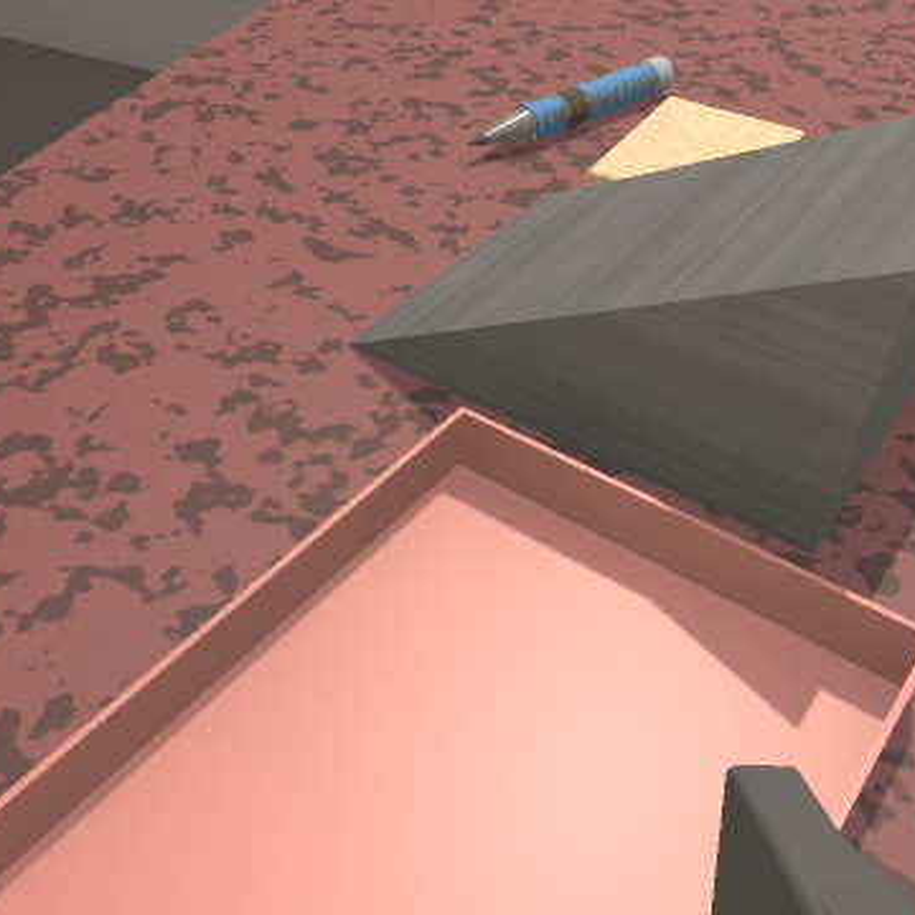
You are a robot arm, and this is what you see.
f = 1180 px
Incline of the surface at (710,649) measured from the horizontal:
0 degrees
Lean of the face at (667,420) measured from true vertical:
0 degrees
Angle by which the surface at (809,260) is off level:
30 degrees
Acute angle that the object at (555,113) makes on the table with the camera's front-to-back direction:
43 degrees
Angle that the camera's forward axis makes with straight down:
50 degrees
